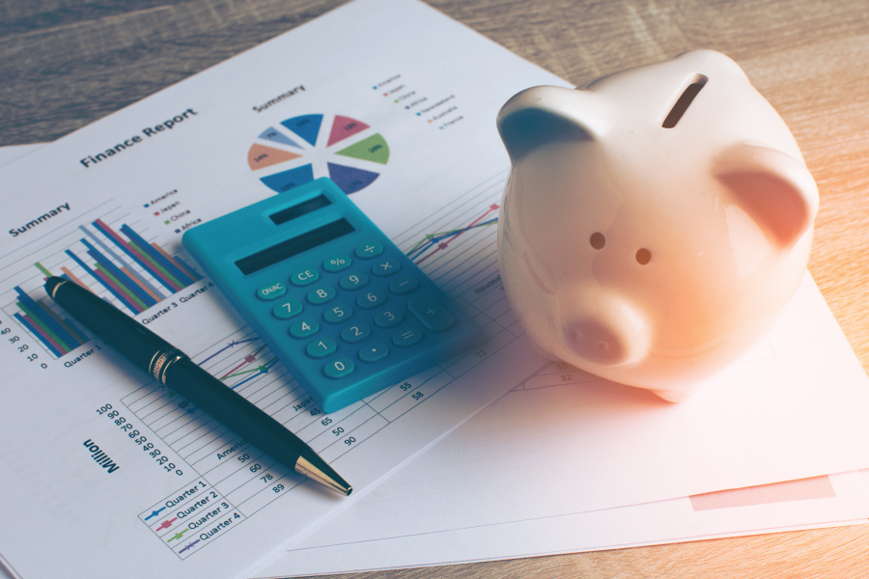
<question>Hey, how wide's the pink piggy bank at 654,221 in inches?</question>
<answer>3.7 inches</answer>
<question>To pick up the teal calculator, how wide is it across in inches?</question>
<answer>2.3 inches</answer>
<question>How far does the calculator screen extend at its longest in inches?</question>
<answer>1.7 inches</answer>
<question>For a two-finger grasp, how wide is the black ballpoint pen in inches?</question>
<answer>0.4 inches</answer>
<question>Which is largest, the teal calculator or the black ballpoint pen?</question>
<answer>the black ballpoint pen</answer>
